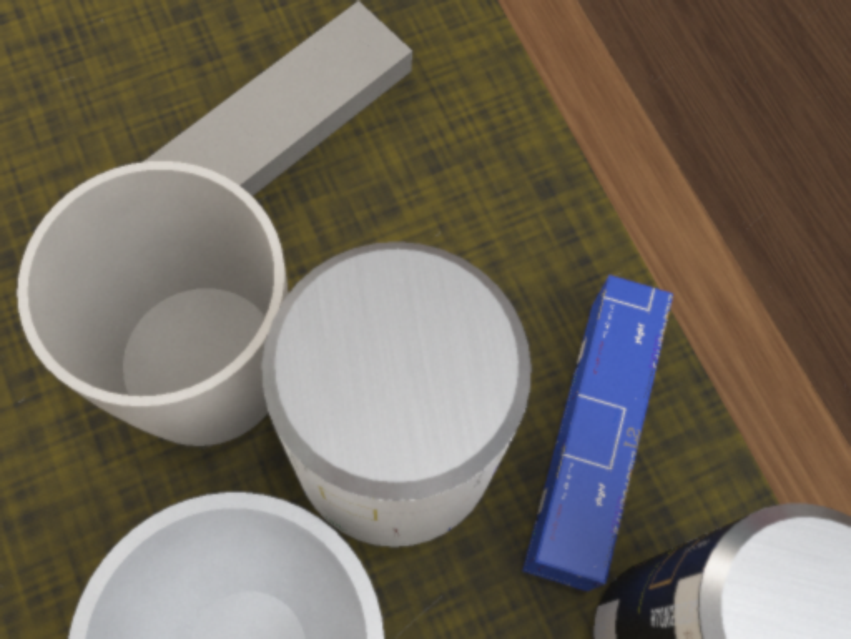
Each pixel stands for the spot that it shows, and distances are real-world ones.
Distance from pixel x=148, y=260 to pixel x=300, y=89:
10 centimetres
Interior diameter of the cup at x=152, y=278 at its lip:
7 centimetres
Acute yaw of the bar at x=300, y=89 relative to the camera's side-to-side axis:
43 deg
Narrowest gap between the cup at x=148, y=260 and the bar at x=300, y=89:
2 centimetres
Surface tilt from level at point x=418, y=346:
0 deg
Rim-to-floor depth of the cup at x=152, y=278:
8 centimetres
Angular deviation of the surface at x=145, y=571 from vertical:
19 deg
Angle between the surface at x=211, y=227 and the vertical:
5 deg
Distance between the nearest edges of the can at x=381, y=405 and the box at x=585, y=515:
2 centimetres
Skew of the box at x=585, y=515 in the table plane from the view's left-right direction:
73 deg
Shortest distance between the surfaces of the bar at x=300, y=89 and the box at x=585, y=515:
13 centimetres
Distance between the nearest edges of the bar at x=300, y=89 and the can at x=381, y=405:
8 centimetres
